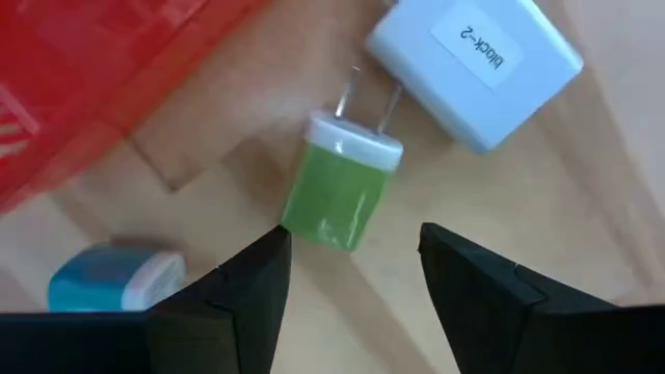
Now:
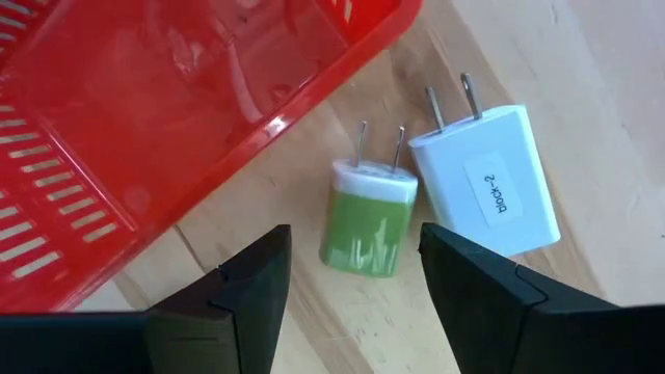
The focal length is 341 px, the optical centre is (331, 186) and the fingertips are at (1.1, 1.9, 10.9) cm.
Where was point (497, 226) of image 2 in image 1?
[497, 86]
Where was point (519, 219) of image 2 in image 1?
[524, 69]
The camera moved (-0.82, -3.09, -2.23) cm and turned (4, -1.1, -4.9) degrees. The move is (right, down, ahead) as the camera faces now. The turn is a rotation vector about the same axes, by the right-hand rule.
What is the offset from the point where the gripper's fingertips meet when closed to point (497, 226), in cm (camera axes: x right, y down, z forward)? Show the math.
Match in image 1: (497, 86)
Lens distortion: small
Corrected for the turn = (497, 86) rotated by (-4, 1.1, 4.9) degrees = (509, 125)
Parallax in y = 125 - 226 = -101 px
Pixels from centre = 125 - 186 = -61 px
Depth = (focal length · move down - pixels from centre · move ahead) / parallax = (341 · (-3.09) - (-61) · (-2.23)) / (-101) = (-1053.69 - 136.03) / (-101) = -1189.72 / (-101) = 11.8 cm
Right of the camera = (x - centre x) · depth / focal length = (497 - 331) · 11.8 / 341 = 5.7 cm
Down from the camera = (y - centre y) · depth / focal length = (226 - 186) · 11.8 / 341 = 1.4 cm
Offset = (right, down, depth) - fingertips = (5.7, 1.4, 11.8) - (1.1, 1.9, 10.9) = (4.6, -0.5, 0.9) cm
Between the fingers? maybe
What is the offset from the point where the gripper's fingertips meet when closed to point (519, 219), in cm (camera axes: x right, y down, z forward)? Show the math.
Match in image 1: (524, 69)
Lens distortion: small
Corrected for the turn = (524, 69) rotated by (-4, 1.1, 4.9) degrees = (537, 111)
Parallax in y = 111 - 219 = -108 px
Pixels from centre = 111 - 186 = -75 px
Depth = (focal length · move down - pixels from centre · move ahead) / parallax = (341 · (-3.09) - (-75) · (-2.23)) / (-108) = (-1053.69 - 167.25) / (-108) = -1220.94 / (-108) = 11.3 cm
Right of the camera = (x - centre x) · depth / focal length = (519 - 331) · 11.3 / 341 = 6.2 cm
Down from the camera = (y - centre y) · depth / focal length = (219 - 186) · 11.3 / 341 = 1.1 cm
Offset = (right, down, depth) - fingertips = (6.2, 1.1, 11.3) - (1.1, 1.9, 10.9) = (5.1, -0.8, 0.4) cm
Between the fingers? no
